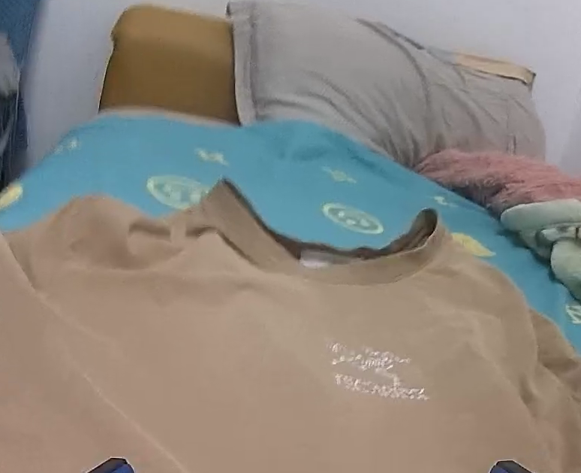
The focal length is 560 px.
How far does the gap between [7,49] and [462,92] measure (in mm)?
913

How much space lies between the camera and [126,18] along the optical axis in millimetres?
1006

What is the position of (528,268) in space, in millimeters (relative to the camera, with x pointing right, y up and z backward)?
(331, -36, -734)

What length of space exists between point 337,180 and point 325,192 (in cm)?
9.5

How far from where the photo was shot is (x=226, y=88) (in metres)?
1.01

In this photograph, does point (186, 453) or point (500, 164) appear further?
point (500, 164)

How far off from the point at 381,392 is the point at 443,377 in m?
0.05

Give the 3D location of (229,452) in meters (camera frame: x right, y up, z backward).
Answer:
(-0.031, -0.105, -0.259)

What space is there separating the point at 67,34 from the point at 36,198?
74.9cm

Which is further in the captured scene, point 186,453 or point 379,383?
point 379,383

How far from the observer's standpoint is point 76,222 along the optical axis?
40.8 cm

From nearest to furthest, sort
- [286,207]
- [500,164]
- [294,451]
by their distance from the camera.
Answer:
[294,451] → [286,207] → [500,164]

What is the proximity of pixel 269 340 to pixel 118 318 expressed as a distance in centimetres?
9.7

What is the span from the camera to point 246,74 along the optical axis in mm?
984

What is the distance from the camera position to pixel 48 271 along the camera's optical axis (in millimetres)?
363

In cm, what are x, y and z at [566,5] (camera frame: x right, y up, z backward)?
(62.8, 56.9, -112.6)

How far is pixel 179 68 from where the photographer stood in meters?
1.00

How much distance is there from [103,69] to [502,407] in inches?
42.42

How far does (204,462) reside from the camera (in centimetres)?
24.8

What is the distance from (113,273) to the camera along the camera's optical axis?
37.3 cm

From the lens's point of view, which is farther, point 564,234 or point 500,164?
point 500,164

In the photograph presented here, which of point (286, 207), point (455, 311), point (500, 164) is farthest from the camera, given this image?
point (500, 164)

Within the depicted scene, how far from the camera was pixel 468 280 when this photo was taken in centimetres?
46.2
